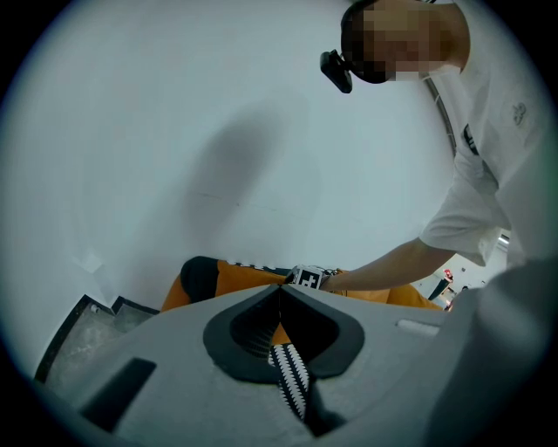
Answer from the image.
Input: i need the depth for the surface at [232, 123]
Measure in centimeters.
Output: 41.1 cm
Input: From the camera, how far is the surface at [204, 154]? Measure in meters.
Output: 0.424 m
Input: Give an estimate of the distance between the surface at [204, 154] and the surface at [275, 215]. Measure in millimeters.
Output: 378 mm
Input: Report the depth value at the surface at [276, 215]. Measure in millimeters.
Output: 583 mm
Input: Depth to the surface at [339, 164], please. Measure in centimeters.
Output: 58.0 cm
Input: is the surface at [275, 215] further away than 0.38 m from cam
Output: Yes
